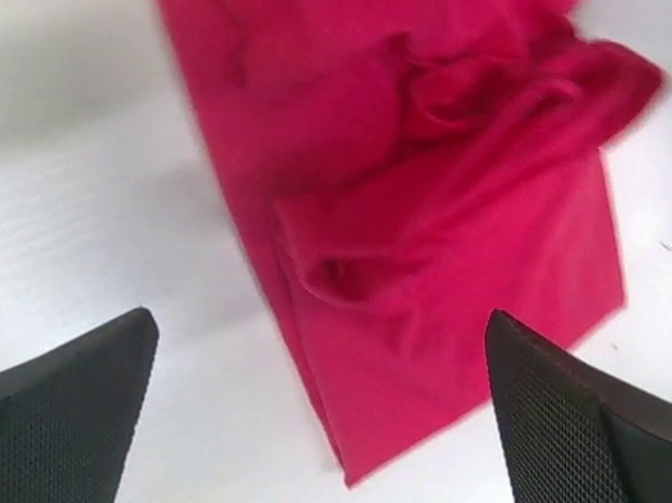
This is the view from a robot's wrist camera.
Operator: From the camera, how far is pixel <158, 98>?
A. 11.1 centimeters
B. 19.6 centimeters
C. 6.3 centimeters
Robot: B
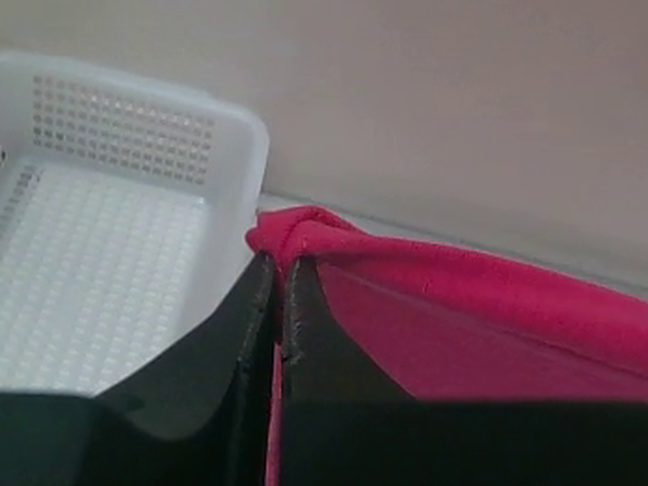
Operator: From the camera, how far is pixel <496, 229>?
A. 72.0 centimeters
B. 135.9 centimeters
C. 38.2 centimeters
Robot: A
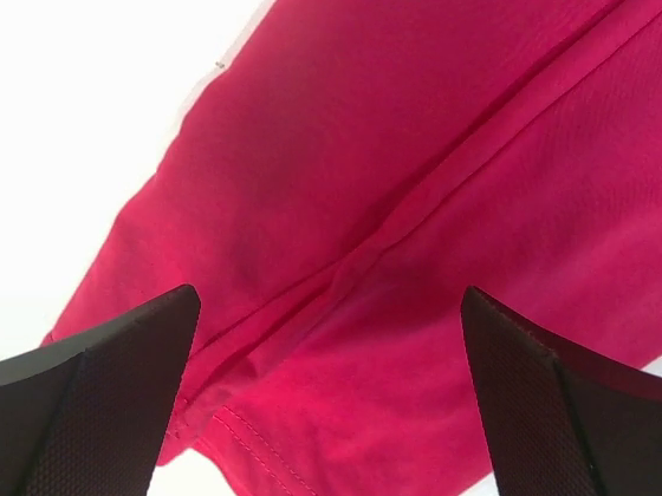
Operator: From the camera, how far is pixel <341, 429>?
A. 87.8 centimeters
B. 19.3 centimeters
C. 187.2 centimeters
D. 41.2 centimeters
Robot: B
